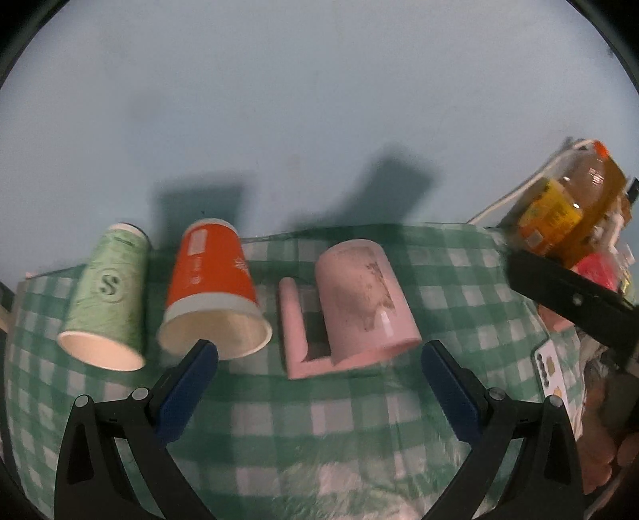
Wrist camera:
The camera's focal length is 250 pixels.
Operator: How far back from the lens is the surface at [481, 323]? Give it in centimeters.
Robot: 25.8
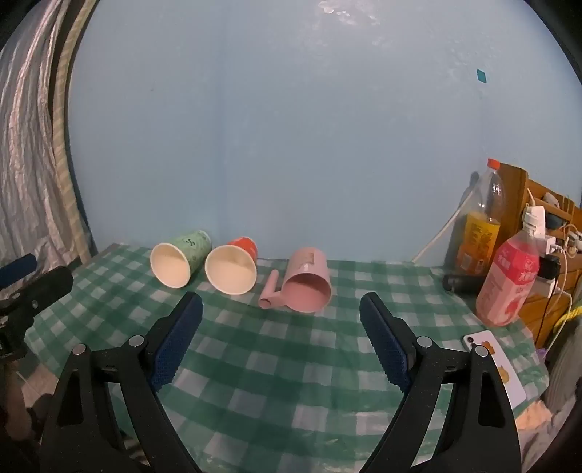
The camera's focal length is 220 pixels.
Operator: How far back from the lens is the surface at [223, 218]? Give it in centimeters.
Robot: 47.2
